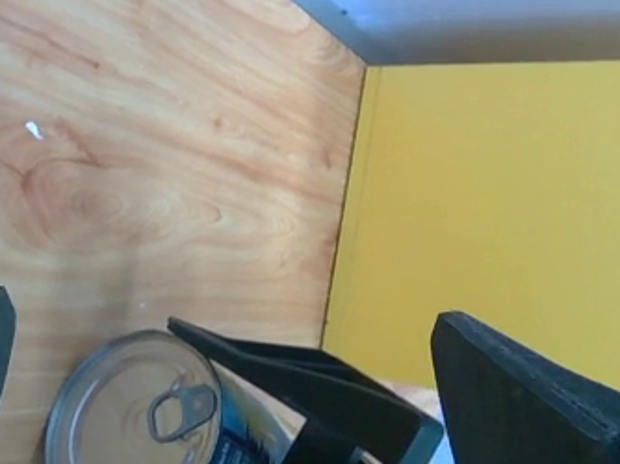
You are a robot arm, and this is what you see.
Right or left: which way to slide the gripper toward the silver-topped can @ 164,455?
left
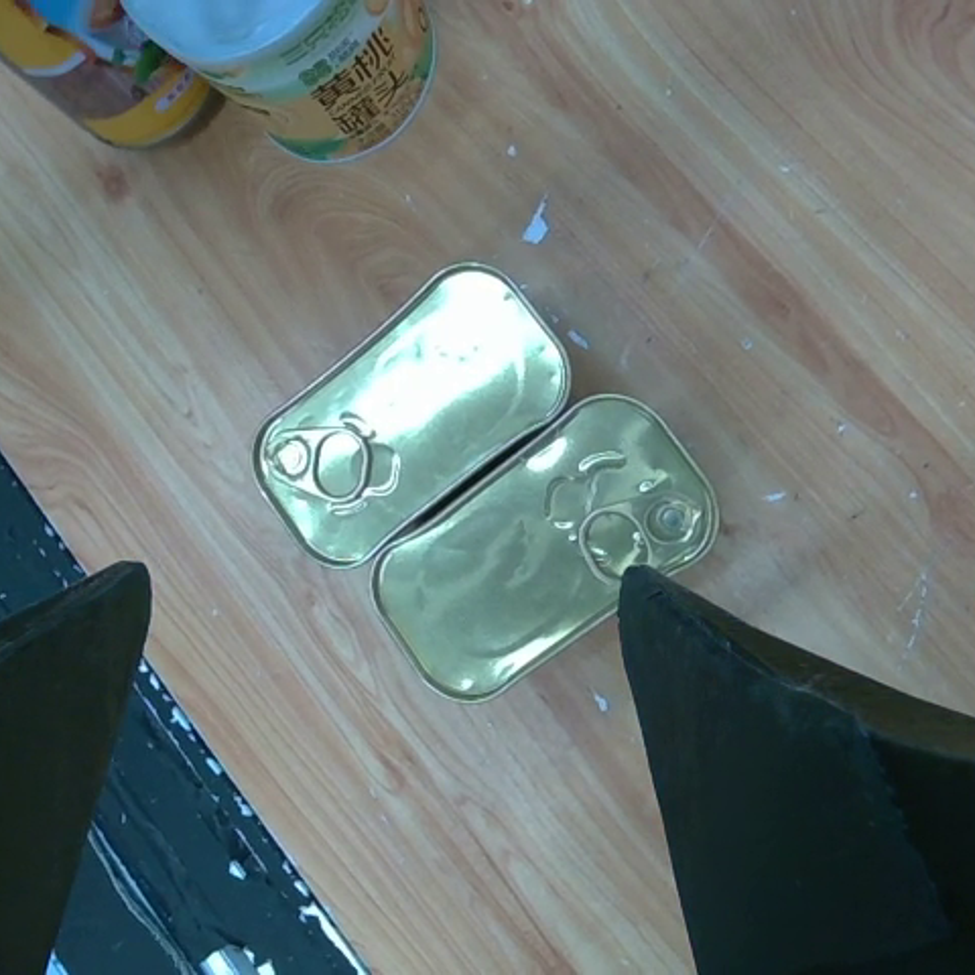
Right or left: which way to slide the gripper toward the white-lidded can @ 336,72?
left
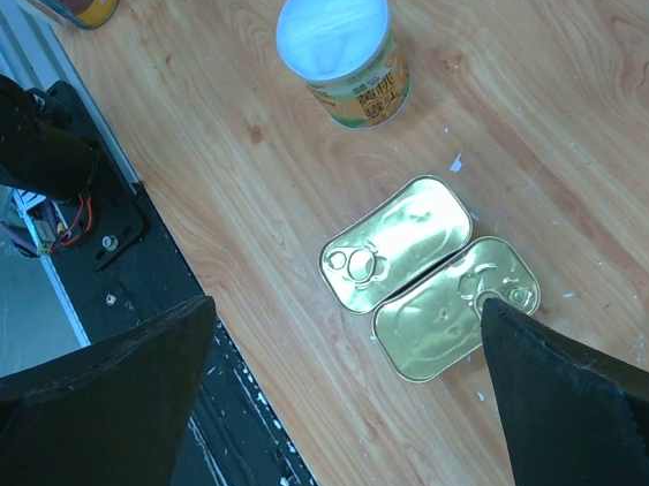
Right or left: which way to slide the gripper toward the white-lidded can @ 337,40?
left
